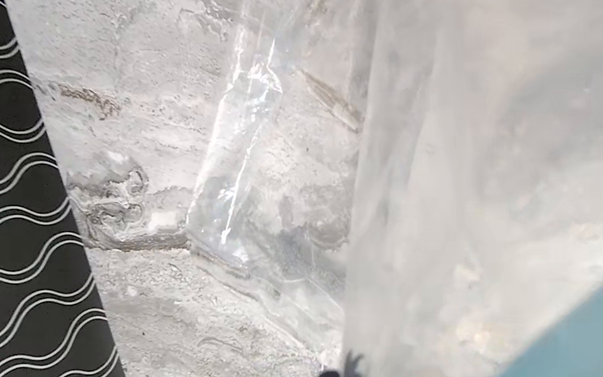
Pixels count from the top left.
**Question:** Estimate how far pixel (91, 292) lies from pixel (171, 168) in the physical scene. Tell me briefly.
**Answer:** The 3D distance between pixel (171, 168) and pixel (91, 292) comes to 234 mm.

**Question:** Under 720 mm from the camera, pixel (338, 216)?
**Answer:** Yes.

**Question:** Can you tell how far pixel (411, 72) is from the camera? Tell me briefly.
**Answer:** The image puts pixel (411, 72) at a depth of 244 mm.

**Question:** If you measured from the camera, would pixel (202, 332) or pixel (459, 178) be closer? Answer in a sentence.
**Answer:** Of pixel (202, 332) and pixel (459, 178), the one in front from the camera's view is pixel (459, 178).

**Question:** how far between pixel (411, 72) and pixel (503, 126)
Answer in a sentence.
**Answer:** The vector from pixel (411, 72) to pixel (503, 126) has a length of 59 mm.

